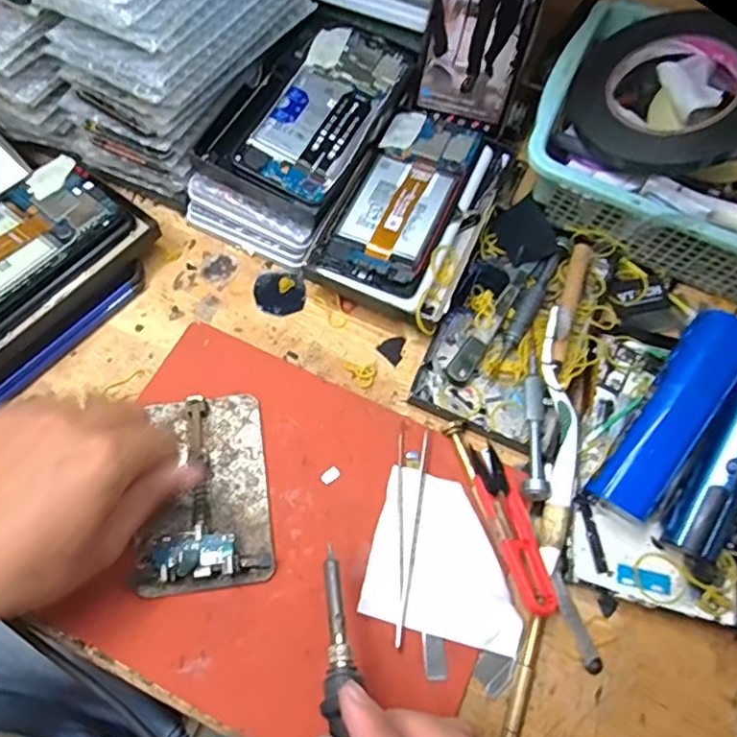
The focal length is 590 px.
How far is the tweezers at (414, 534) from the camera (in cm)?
35.0
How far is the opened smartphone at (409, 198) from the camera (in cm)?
42.6
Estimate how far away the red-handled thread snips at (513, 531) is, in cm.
34.6
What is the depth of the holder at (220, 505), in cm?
35.3
